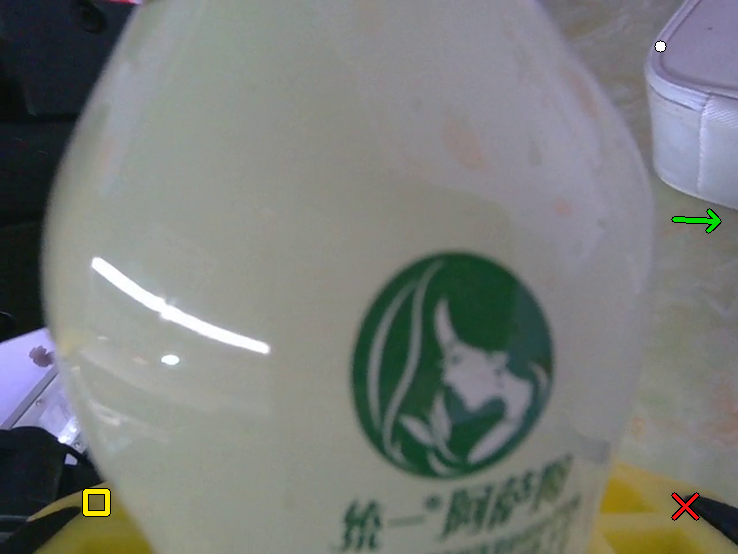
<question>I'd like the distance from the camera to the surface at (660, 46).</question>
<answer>Around 27cm</answer>
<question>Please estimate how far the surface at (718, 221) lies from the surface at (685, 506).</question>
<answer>Around 31cm</answer>
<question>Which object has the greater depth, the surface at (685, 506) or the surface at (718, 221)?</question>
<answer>The surface at (718, 221)</answer>
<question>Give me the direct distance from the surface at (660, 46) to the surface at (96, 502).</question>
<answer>Around 35cm</answer>
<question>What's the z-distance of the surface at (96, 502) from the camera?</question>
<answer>Around 7cm</answer>
